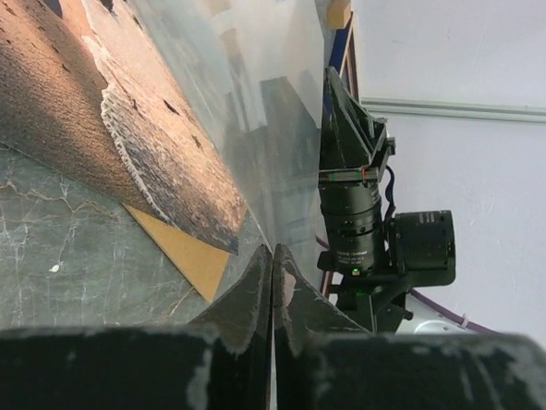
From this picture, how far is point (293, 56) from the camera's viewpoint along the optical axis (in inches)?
16.52

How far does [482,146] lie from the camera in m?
0.913

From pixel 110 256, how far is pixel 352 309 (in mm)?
254

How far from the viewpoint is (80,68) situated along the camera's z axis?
0.543 feet

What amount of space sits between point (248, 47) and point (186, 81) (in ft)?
0.320

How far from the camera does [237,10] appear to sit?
0.949ft

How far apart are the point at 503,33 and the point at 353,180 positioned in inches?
23.19

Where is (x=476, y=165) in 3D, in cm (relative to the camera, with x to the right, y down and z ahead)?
(46.4, -9.1, 90.3)

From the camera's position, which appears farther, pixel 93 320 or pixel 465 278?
pixel 465 278

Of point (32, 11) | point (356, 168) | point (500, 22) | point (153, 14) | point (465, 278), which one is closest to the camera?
point (32, 11)

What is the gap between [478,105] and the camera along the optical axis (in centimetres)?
92.4

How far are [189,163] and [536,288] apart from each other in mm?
817

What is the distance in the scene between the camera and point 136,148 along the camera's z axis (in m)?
0.204

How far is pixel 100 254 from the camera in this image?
0.649 feet

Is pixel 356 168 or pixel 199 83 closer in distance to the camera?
pixel 199 83

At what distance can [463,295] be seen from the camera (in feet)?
2.696

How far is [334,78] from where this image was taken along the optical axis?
11.84 inches

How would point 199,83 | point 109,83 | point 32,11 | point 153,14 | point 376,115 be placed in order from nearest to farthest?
point 32,11
point 109,83
point 153,14
point 199,83
point 376,115

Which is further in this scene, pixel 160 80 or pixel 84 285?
pixel 160 80

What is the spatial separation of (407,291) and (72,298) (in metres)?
0.328

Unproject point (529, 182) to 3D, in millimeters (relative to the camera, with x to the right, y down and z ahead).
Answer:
(562, -48, 861)

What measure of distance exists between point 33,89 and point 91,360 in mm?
146

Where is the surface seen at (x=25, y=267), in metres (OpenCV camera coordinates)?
(-0.099, 0.025, 0.159)
